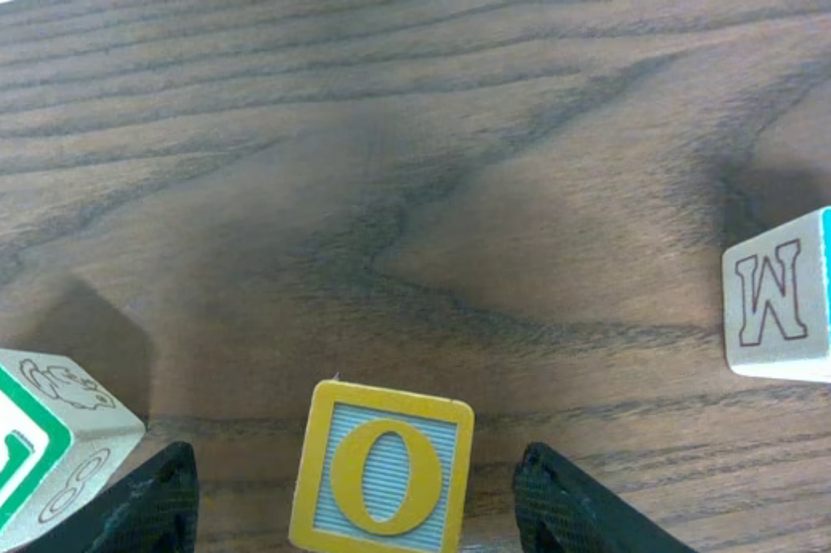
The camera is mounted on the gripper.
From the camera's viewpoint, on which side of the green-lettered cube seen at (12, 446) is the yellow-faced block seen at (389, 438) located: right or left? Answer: right
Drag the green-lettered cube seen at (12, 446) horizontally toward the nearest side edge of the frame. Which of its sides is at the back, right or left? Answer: right
